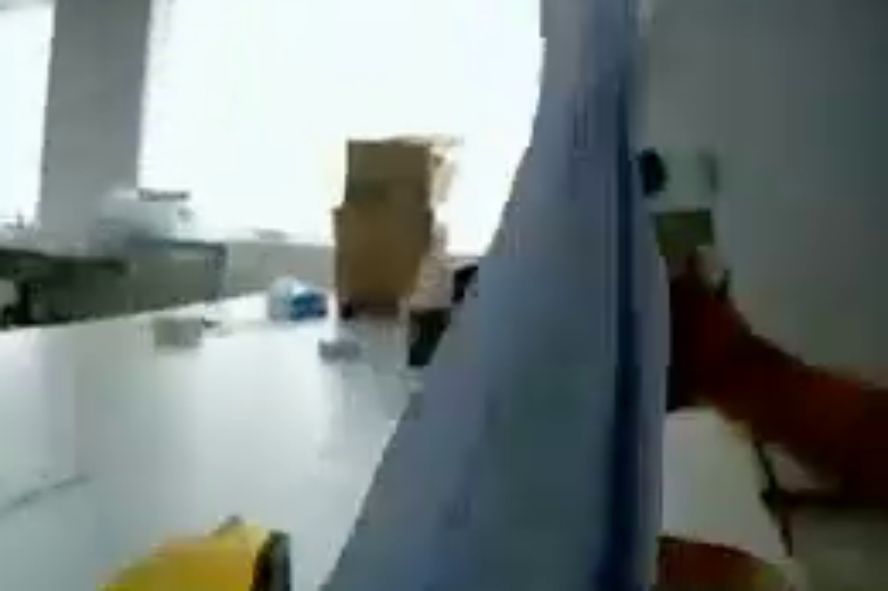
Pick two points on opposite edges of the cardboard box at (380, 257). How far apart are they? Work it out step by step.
True size ≈ 21.5 cm
Edges: (336, 257), (421, 257)
Size in the image = 421 - 336 = 85 px
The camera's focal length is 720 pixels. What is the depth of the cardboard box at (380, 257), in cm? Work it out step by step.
Distance = focal length × true size / size in the image = 720 × 21.5 / 85 = 182.1 cm
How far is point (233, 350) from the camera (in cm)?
121.1
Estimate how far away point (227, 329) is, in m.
1.421
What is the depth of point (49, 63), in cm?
313.1
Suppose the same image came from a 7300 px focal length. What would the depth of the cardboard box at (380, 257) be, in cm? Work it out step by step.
Distance = focal length × true size / size in the image = 7300 × 21.5 / 85 = 1846.5 cm
